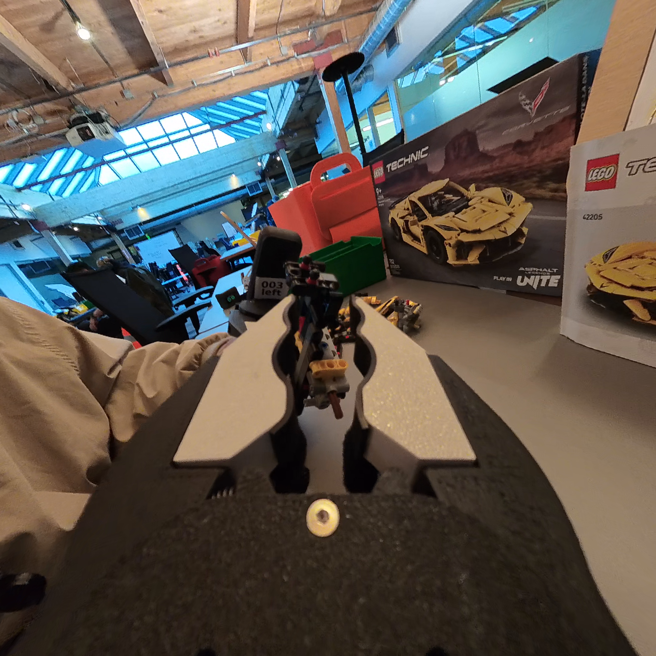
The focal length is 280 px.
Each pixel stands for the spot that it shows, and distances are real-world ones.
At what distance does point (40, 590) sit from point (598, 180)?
0.573 m

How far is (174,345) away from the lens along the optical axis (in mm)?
421

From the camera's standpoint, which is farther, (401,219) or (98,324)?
(98,324)

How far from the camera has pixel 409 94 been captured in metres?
4.918

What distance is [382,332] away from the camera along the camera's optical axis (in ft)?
0.345

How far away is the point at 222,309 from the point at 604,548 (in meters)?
1.035

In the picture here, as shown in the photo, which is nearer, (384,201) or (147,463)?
(147,463)

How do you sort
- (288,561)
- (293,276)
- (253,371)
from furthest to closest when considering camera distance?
(293,276) → (253,371) → (288,561)

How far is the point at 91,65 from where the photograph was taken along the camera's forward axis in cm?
346.8

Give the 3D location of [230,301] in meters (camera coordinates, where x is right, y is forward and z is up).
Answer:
(-0.360, 1.018, 0.099)

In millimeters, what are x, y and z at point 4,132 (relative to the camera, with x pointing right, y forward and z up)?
(-4145, 3532, 2510)

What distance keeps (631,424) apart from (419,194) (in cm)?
44.8

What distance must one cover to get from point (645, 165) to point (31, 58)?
498.2 centimetres

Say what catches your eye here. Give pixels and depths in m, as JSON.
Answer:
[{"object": "toy car box", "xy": [472, 219], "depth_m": 0.439}, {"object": "orange case", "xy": [337, 208], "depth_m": 0.820}, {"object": "booklet", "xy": [611, 247], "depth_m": 0.240}, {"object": "green tray", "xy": [351, 262], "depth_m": 0.651}]

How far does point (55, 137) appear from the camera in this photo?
381.6cm

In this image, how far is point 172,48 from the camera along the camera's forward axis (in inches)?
145.17

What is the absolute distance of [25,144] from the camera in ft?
12.218

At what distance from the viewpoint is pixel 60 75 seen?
130.14 inches
